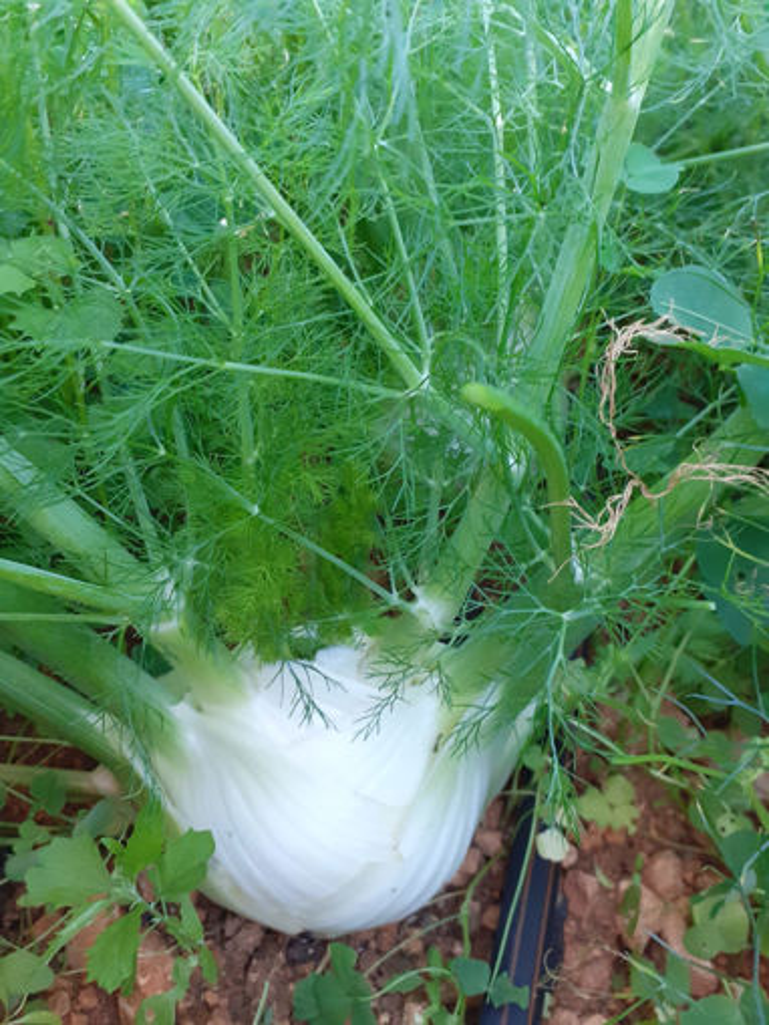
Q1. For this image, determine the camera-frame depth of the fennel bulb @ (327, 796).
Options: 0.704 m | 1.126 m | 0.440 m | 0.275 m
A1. 0.440 m

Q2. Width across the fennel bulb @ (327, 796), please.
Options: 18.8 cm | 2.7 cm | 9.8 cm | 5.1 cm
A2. 9.8 cm

